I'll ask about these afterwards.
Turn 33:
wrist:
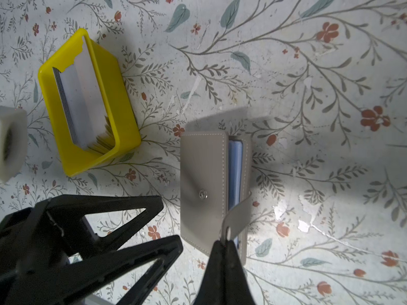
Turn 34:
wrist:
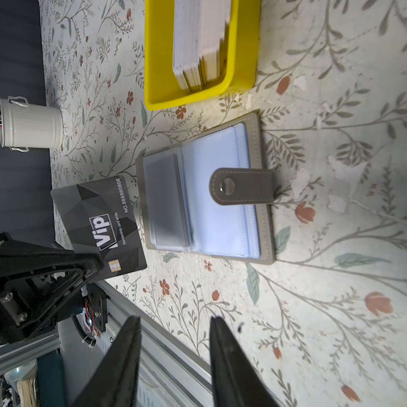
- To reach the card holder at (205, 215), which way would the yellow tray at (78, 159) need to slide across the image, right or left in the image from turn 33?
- Right.
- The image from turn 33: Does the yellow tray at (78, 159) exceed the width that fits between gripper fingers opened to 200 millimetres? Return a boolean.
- False
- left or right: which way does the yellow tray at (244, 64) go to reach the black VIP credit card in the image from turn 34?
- Left.
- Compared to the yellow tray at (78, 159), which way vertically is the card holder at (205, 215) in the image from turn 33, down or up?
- Down.
